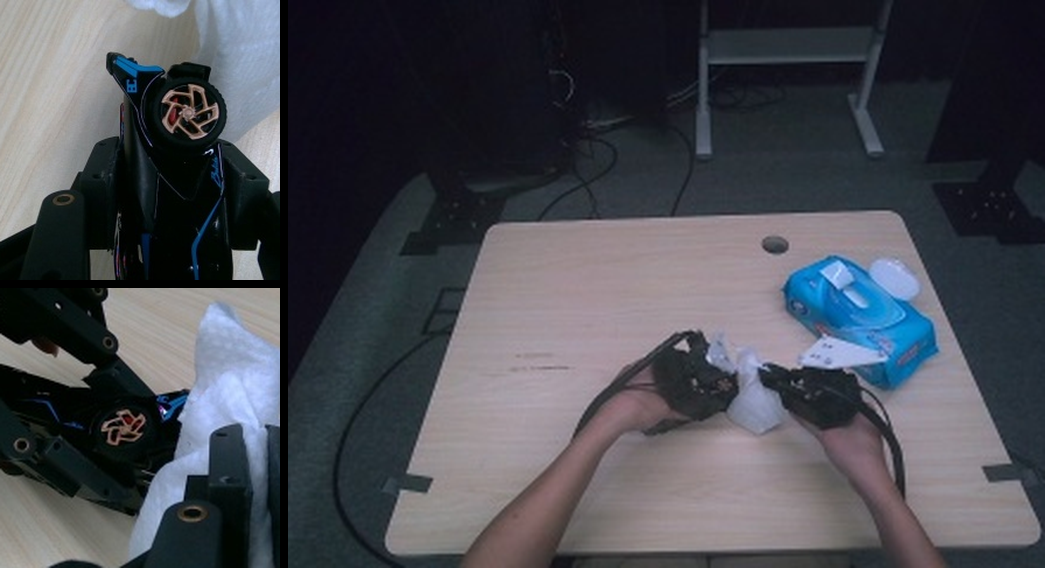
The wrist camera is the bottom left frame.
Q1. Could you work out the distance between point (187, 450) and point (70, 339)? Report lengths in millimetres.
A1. about 77 millimetres

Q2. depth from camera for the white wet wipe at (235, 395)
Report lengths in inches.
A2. about 4.5 inches

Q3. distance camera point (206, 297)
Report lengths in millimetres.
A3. about 325 millimetres

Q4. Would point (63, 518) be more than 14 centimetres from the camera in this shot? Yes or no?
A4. yes

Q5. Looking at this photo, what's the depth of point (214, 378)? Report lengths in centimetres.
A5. about 12.9 centimetres

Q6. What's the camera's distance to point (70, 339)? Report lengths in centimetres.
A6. about 16.1 centimetres

